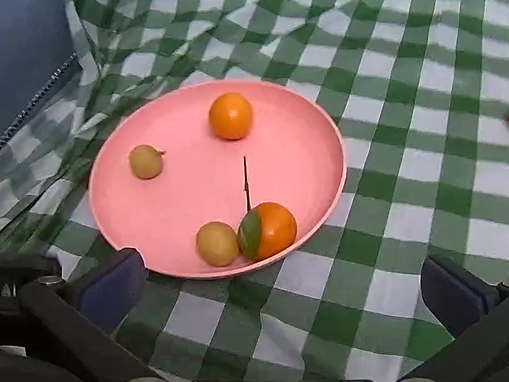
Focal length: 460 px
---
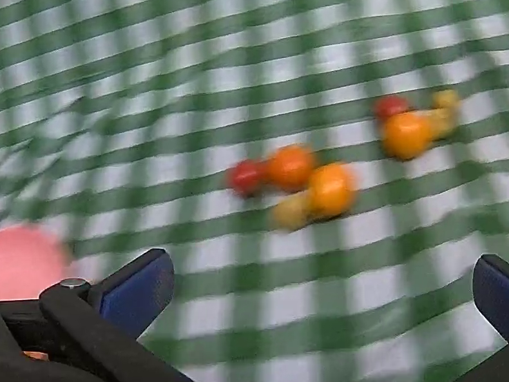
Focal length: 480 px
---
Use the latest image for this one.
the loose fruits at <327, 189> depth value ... 14.5 inches
